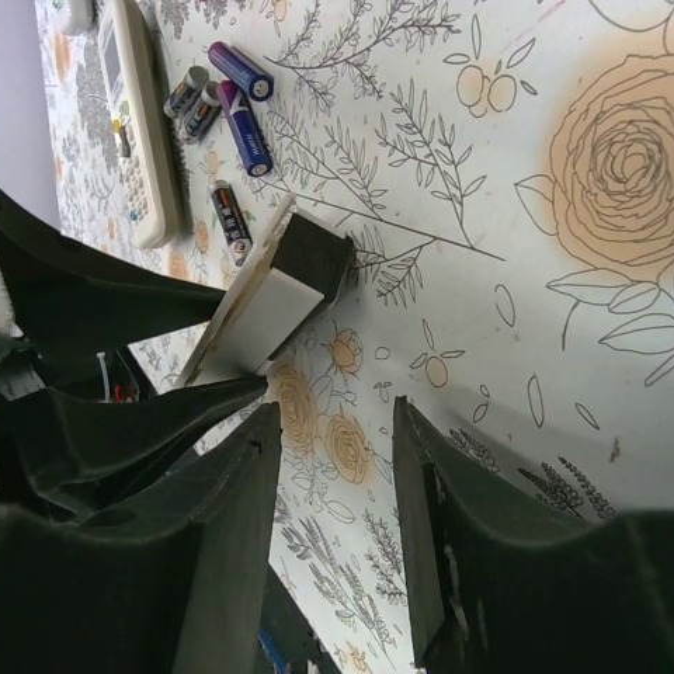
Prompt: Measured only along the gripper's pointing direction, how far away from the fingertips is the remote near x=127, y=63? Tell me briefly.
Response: 0.220 m in the pointing direction.

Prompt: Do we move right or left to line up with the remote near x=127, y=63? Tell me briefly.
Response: Left, no doubt.

